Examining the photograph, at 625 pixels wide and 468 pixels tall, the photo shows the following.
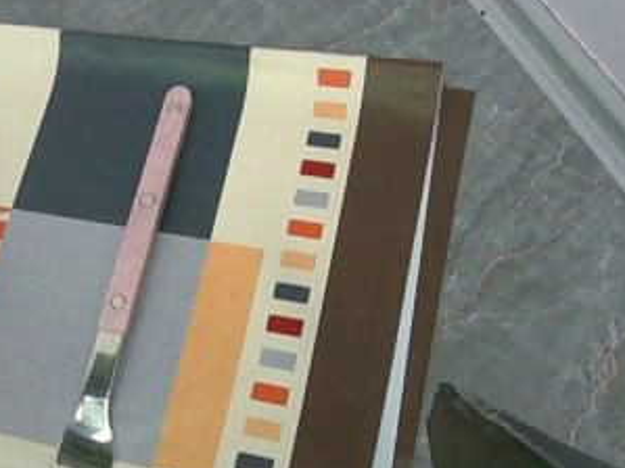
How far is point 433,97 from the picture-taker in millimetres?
357

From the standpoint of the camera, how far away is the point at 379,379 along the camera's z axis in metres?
0.313

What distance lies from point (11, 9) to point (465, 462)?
35.0cm

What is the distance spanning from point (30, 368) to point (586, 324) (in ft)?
0.715

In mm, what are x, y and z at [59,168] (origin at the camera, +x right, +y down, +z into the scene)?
(-113, -29, 357)

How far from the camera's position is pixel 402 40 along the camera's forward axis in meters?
0.377

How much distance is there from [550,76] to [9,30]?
24.8 cm

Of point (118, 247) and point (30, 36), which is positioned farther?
point (30, 36)

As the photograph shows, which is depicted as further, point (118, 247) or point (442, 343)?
point (118, 247)

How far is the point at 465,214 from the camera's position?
1.120 ft

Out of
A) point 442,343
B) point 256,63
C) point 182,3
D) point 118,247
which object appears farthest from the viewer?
point 182,3

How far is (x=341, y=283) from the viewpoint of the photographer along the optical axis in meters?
0.329

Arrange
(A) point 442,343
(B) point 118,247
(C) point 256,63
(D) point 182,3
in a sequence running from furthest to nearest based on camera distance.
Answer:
(D) point 182,3 → (C) point 256,63 → (B) point 118,247 → (A) point 442,343

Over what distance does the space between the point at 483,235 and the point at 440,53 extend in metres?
0.088

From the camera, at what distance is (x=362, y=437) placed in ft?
0.994

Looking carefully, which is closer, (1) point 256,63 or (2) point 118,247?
(2) point 118,247

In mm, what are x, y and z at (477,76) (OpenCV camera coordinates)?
(70, -67, 368)

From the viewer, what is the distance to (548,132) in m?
0.355

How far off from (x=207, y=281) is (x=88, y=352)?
5.7 cm

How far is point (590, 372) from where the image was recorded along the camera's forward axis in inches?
12.31

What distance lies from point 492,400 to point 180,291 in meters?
0.128

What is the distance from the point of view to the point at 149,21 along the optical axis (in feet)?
1.280

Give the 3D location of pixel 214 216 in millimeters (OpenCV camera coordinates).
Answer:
(-42, -7, 344)
